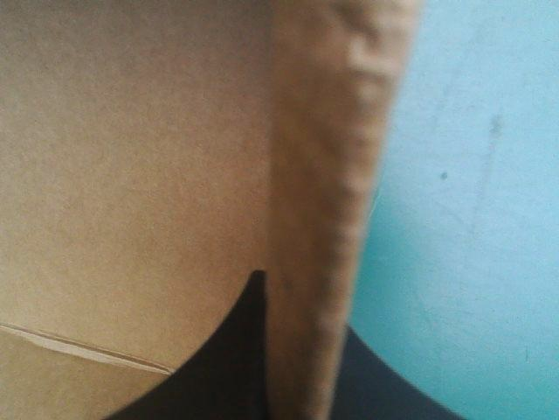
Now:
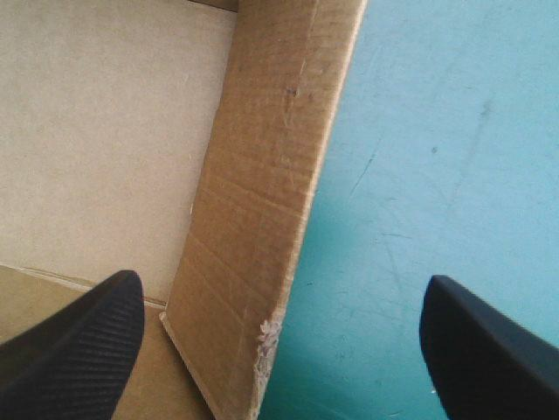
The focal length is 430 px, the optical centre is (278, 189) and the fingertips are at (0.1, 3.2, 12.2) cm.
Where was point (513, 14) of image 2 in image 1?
[508, 23]
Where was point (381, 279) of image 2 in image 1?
[409, 319]
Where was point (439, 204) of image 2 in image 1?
[459, 231]
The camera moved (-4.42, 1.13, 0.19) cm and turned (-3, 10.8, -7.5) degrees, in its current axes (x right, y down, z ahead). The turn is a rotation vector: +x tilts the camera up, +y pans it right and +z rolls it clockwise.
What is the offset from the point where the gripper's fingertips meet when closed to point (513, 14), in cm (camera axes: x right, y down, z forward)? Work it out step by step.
Same point in image 1: (508, 23)
Lens distortion: small
With the camera's turn undone = (508, 23) rotated by (3, -10.8, 7.5) degrees = (435, 36)
Parallax in x = 435 - 513 = -78 px
Pixels from centre = 435 - 278 = 157 px
Depth = (focal length * move right - pixels from centre * move ahead) / parallax = (430 * (-4.42) - 157 * 0.19) / (-78) = (-1900.6 - 29.83) / (-78) = -1930.43 / (-78) = 24.7 cm
Right of the camera ~ 13.3 cm
Down from the camera ~ -9.9 cm
Offset = (right, down, depth) - fingertips = (13.3, -9.9, 24.7) - (0.1, 3.2, 12.2) = (13.2, -13.1, 12.5) cm
If I closed now, would that point be between the fingertips? no
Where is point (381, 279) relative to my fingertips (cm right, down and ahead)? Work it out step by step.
Same point in image 1: (409, 319)
Lens distortion: small
With the camera's turn undone = (409, 319) rotated by (3, -10.8, 7.5) degrees = (308, 301)
Parallax in x = 308 - 381 = -73 px
Pixels from centre = 308 - 278 = 30 px
Depth = (focal length * move right - pixels from centre * move ahead) / parallax = (430 * (-4.42) - 30 * 0.19) / (-73) = (-1900.6 - 5.7) / (-73) = -1906.3 / (-73) = 26.1 cm
Right of the camera = (x - centre x) * depth / focal length = (381 - 278) * 26.1 / 430 = 6.3 cm
Down from the camera = (y - centre y) * depth / focal length = (279 - 189) * 26.1 / 430 = 5.5 cm
Offset = (right, down, depth) - fingertips = (6.3, 5.5, 26.1) - (0.1, 3.2, 12.2) = (6.2, 2.3, 13.9) cm
If I closed now, would that point be between the fingertips? no
